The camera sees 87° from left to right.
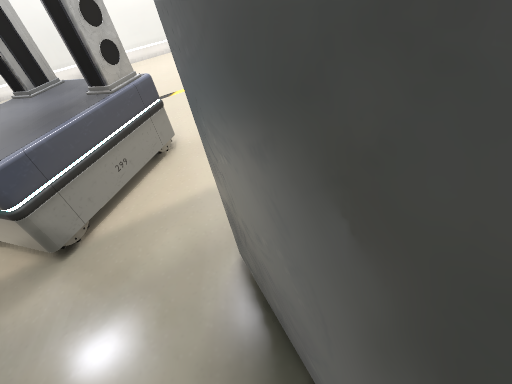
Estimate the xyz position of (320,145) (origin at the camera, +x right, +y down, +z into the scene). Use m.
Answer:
(0.027, -0.019, 0.110)

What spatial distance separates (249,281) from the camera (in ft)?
1.74

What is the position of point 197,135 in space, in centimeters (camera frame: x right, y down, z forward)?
(-23.0, -22.2, 105.1)

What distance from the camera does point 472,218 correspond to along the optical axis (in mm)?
64

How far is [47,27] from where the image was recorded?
1944 millimetres

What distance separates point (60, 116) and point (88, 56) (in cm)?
17.8

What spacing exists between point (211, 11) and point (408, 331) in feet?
0.62

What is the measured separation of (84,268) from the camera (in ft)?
2.06

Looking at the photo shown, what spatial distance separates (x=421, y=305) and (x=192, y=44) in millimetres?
235

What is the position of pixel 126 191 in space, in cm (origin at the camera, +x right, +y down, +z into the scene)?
(-40.6, -0.2, 84.0)

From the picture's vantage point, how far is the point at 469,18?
0.05 metres

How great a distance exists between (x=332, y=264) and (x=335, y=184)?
0.06 metres

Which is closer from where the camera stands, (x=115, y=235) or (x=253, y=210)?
(x=253, y=210)

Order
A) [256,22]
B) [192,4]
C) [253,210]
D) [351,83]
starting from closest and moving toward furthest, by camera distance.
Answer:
[351,83] < [256,22] < [192,4] < [253,210]

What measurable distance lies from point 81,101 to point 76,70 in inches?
71.87

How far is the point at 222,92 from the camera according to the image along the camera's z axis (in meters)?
0.20

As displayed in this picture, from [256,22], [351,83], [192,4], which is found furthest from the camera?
[192,4]

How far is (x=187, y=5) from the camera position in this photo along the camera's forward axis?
192 millimetres

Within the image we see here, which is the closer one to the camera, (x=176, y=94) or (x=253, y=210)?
(x=253, y=210)

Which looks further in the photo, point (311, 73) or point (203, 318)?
point (203, 318)

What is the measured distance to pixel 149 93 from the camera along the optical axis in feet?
2.85

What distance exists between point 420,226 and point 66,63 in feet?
8.96

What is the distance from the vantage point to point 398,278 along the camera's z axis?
0.328 ft
